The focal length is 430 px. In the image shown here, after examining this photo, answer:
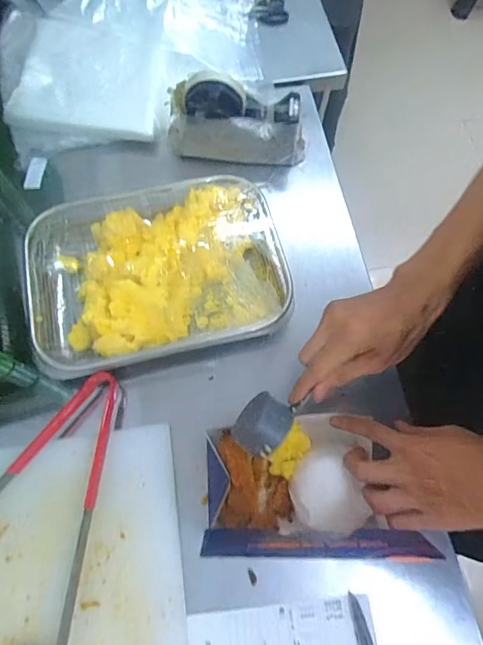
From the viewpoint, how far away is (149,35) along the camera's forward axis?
0.63m

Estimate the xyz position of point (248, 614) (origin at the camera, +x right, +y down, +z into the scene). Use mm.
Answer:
(7, 289, 438)

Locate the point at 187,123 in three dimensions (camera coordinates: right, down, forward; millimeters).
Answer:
(-72, -264, 559)

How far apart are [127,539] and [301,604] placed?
18.6 cm

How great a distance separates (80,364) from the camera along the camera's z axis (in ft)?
1.50

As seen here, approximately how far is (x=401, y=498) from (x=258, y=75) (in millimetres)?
621

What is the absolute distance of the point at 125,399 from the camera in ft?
1.68

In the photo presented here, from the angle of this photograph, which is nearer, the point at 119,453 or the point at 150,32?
the point at 119,453

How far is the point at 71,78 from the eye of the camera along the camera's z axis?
0.61 metres

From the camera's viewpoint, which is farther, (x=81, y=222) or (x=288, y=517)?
(x=81, y=222)

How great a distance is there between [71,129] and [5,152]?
17.3 centimetres

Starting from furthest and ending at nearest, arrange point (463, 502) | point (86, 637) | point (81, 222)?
point (81, 222)
point (86, 637)
point (463, 502)

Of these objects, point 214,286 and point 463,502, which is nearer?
point 463,502

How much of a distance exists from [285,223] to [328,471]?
0.51 meters

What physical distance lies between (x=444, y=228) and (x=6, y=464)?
503mm

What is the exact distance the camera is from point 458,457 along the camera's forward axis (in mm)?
376

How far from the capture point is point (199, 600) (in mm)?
440

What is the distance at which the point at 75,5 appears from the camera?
625mm

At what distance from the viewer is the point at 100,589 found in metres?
0.43

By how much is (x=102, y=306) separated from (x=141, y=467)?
184mm

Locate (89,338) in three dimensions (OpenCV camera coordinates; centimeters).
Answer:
(-18.0, 1.9, 51.0)

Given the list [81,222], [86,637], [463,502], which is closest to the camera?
[463,502]

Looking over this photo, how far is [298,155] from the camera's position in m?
0.61
